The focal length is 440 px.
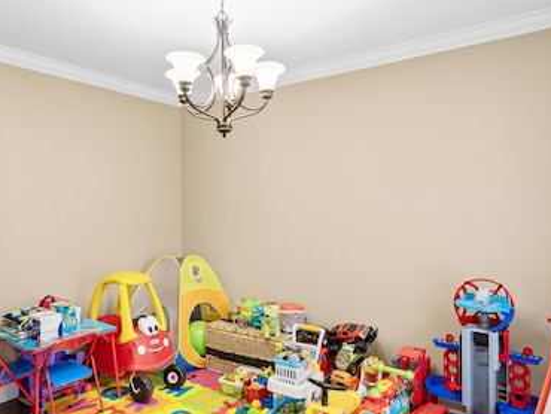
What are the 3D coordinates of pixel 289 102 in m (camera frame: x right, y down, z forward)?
(0.10, -0.90, 3.76)

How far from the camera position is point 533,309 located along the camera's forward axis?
2.82 m

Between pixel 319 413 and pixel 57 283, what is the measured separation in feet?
7.27

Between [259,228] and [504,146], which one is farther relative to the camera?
[259,228]

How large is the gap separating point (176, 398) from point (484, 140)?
2.76 meters

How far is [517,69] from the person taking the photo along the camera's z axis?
9.45 feet

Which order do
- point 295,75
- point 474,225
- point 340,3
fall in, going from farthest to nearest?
point 295,75 → point 474,225 → point 340,3

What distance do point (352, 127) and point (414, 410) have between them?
2015 millimetres

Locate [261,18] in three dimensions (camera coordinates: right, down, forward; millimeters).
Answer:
(-100, -1152, 2682)

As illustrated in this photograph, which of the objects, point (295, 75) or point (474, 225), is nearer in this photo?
point (474, 225)

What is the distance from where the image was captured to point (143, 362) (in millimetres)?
3078

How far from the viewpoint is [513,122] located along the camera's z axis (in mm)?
2888

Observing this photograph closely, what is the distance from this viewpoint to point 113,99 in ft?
12.4

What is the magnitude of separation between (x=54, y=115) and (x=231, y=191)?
1658mm

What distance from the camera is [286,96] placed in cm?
377

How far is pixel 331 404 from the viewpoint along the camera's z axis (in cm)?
270

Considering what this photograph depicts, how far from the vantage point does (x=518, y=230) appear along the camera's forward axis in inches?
113

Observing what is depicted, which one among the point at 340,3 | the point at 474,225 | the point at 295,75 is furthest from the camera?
the point at 295,75

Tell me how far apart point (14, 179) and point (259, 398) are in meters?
2.37

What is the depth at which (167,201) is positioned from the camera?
4.35m

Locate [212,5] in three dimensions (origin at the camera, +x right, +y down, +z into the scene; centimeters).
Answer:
(-37, -114, 246)

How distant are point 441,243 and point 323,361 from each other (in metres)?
1.15

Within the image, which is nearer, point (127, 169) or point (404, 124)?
point (404, 124)
